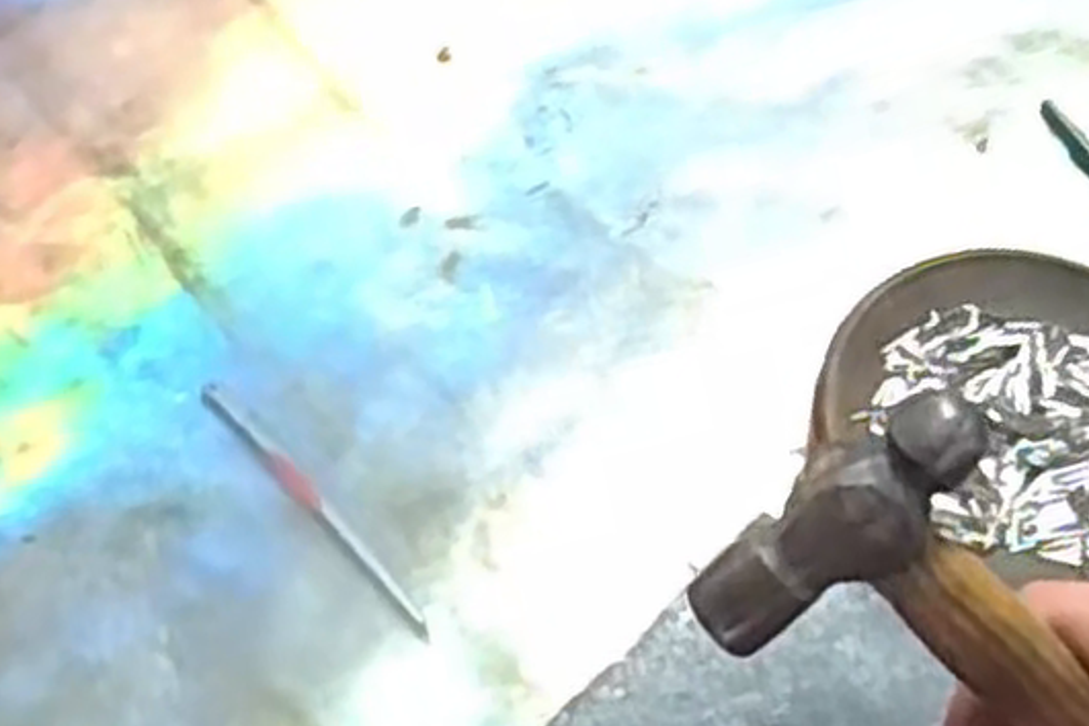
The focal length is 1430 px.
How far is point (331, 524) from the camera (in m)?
0.405
